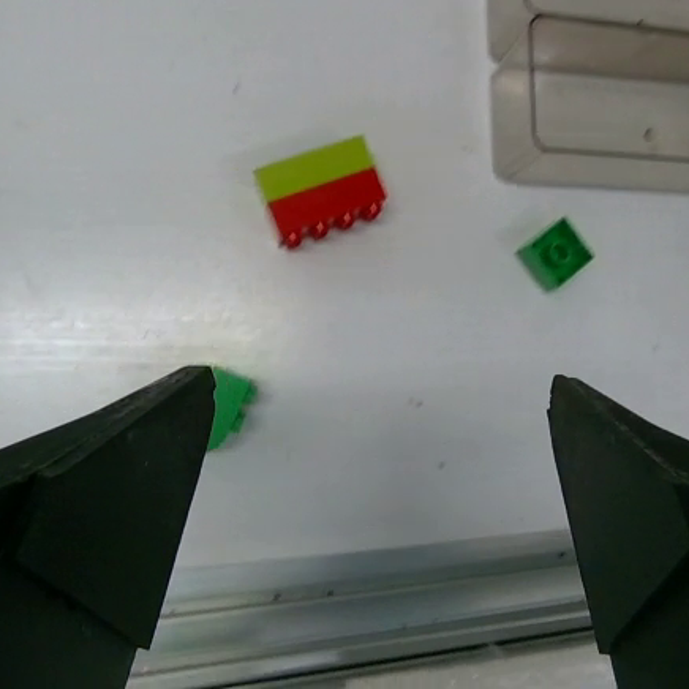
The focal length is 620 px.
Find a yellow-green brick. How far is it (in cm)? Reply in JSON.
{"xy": [337, 160], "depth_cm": 33.9}
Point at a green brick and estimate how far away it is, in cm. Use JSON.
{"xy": [555, 255], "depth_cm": 37.9}
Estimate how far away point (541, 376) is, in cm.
38.6
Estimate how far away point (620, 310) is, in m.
0.402
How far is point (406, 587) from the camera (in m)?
0.359
